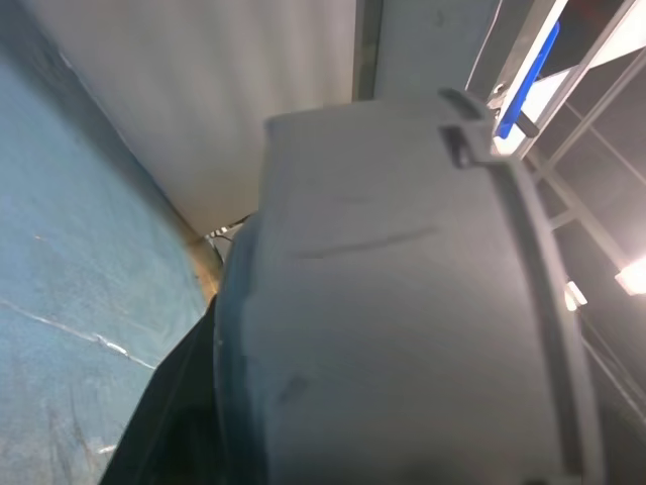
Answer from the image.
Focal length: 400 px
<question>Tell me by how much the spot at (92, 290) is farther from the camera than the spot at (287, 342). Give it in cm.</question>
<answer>Depth difference is 24.7 centimetres.</answer>
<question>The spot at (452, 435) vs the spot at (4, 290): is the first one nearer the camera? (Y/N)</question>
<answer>Y</answer>
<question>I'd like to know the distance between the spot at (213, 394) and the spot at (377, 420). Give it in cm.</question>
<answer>It comes to 3.1 centimetres.</answer>
